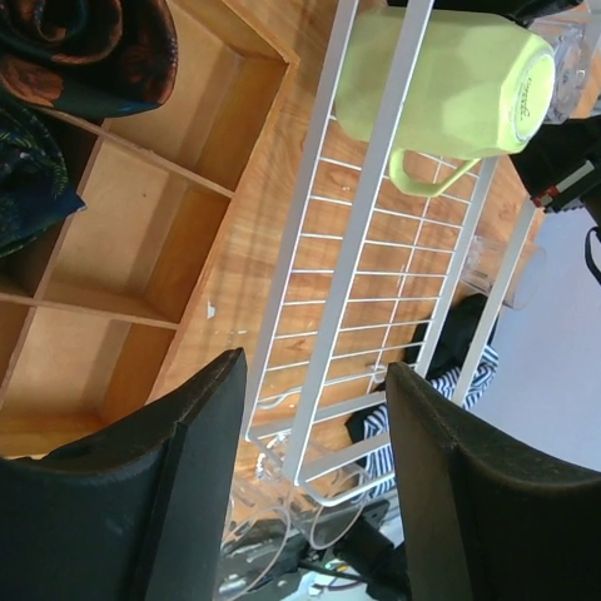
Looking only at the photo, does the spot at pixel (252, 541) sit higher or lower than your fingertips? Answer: Lower.
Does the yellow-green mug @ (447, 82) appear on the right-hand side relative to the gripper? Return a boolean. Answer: True
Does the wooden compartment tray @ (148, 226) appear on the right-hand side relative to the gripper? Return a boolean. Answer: False
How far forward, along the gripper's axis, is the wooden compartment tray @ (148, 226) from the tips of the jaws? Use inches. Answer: 5.7 in.
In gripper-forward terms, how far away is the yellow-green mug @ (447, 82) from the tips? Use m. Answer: 0.173 m.
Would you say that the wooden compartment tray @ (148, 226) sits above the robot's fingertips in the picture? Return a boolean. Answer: True.
